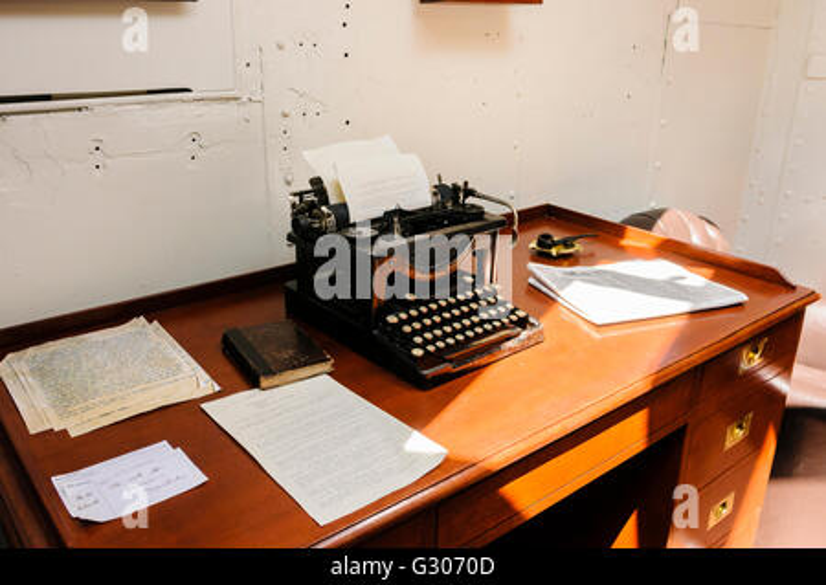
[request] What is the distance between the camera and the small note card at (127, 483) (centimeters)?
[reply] Maybe 113.5 cm.
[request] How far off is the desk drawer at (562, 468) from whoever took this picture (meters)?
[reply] It's about 1.315 m away.
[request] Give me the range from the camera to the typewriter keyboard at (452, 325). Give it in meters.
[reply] The depth is 1.407 m.
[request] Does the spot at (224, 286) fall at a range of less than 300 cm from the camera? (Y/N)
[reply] Y
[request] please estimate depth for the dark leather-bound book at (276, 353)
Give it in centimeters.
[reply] Roughly 135.8 cm.
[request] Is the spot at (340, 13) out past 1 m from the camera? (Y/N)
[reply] Y
